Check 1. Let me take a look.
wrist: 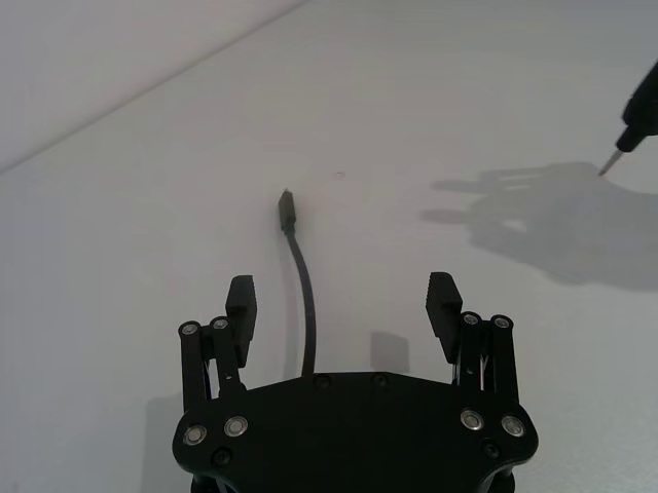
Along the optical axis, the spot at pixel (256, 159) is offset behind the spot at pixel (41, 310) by 0.08m.
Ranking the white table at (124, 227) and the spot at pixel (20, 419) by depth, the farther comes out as the white table at (124, 227).
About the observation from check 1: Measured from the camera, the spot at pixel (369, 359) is 0.19m away.
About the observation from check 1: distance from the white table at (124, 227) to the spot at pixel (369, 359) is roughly 0.20m
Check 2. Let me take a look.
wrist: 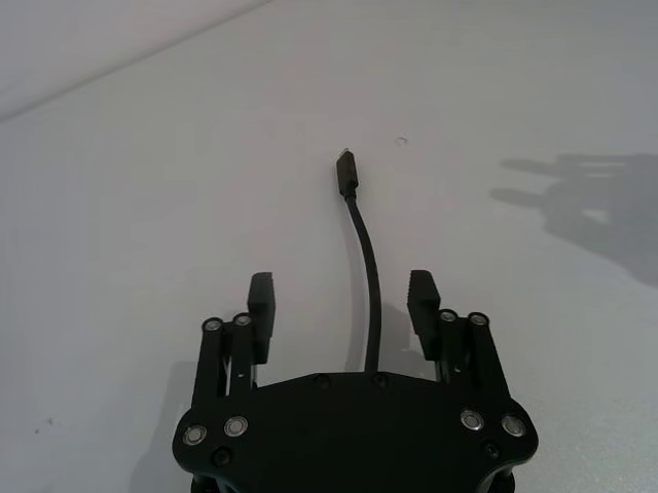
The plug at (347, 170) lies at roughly 0.24m from the camera.
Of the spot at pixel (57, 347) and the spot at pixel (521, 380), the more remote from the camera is the spot at pixel (57, 347).
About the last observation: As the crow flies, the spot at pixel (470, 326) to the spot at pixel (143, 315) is 0.15m.
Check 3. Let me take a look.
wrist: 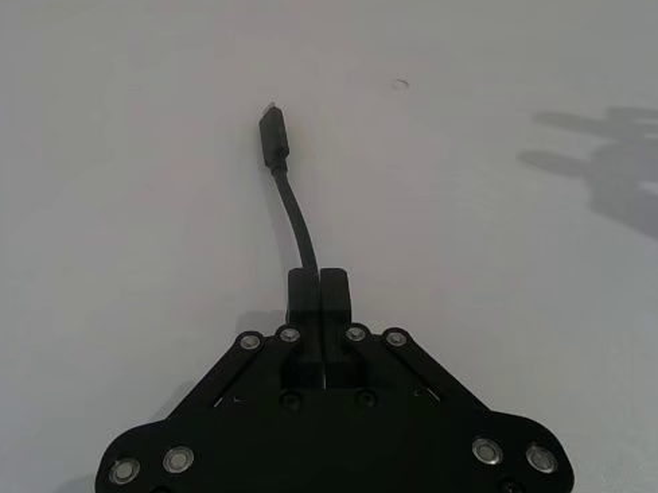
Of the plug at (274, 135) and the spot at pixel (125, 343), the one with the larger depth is the plug at (274, 135).
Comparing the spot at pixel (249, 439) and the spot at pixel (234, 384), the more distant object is the spot at pixel (234, 384).
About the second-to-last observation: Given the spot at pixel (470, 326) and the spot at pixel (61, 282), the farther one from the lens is the spot at pixel (61, 282).
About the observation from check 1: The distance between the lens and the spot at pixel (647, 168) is 0.26m.
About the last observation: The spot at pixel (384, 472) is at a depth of 0.10m.
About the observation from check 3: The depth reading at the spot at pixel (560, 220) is 0.21m.
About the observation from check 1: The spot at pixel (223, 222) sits 0.27m from the camera.
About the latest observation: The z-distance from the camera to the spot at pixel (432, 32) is 0.30m.
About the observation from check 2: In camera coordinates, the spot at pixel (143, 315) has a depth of 0.20m.
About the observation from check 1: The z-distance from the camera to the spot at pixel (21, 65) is 0.34m.
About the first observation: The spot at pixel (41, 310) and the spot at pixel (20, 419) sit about 0.07m from each other.
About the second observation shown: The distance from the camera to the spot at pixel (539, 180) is 0.24m.
